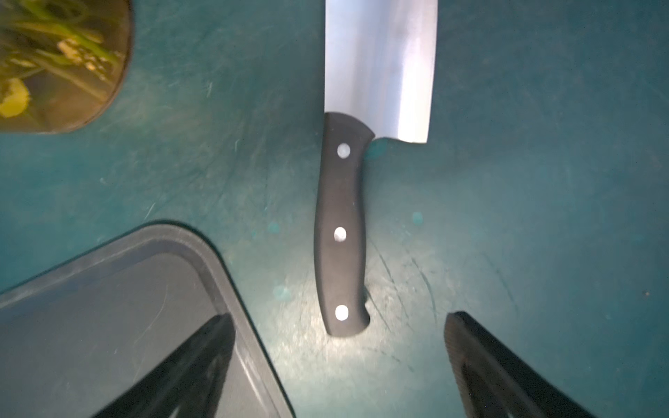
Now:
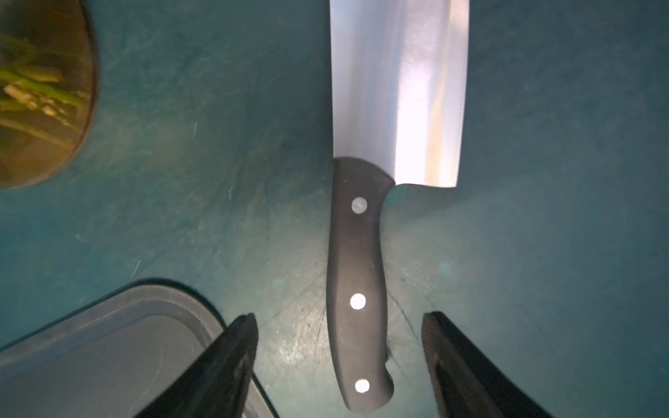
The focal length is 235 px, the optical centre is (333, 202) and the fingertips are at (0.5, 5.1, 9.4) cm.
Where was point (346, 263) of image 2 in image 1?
[331, 201]
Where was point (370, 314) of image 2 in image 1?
[350, 247]
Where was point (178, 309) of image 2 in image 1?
[185, 248]
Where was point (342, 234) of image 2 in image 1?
[328, 176]
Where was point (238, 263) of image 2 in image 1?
[239, 208]
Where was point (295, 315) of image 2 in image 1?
[287, 258]
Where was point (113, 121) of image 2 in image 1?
[141, 79]
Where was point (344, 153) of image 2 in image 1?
[333, 109]
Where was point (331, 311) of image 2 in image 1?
[317, 242]
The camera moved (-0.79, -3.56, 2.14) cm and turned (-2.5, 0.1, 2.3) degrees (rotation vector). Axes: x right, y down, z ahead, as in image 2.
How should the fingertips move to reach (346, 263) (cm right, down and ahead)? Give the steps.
Same point in image 1: (331, 201)
Lens distortion: small
Without the rotation = (331, 201) rotated by (2.5, -0.1, -2.3) degrees = (330, 191)
Parallax in y = 191 - 263 = -72 px
Pixels from centre = 191 - 202 = -11 px
Depth = (focal length * move down - pixels from centre * move ahead) / parallax = (235 * (-3.56) - (-11) * 2.14) / (-72) = (-836.6 - (-23.54)) / (-72) = -813.06 / (-72) = 11.3 cm
Right of the camera ≈ 0.6 cm
Down from the camera ≈ 2.7 cm
Offset = (right, down, depth) - fingertips = (0.6, 2.7, 11.3) - (0.5, 5.1, 9.4) = (0.1, -2.4, 1.9) cm
Between the fingers? no
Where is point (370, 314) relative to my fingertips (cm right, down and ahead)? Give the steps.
Same point in image 1: (350, 247)
Lens distortion: small
Without the rotation = (350, 247) rotated by (2.5, -0.1, -2.3) degrees = (351, 236)
Parallax in y = 236 - 314 = -78 px
Pixels from centre = 236 - 202 = 34 px
Depth = (focal length * move down - pixels from centre * move ahead) / parallax = (235 * (-3.56) - 34 * 2.14) / (-78) = (-836.6 - 72.76) / (-78) = -909.36 / (-78) = 11.7 cm
Right of the camera ≈ 1.9 cm
Down from the camera ≈ 5.2 cm
Offset = (right, down, depth) - fingertips = (1.9, 5.2, 11.7) - (0.5, 5.1, 9.4) = (1.4, 0.1, 2.3) cm
Between the fingers? no
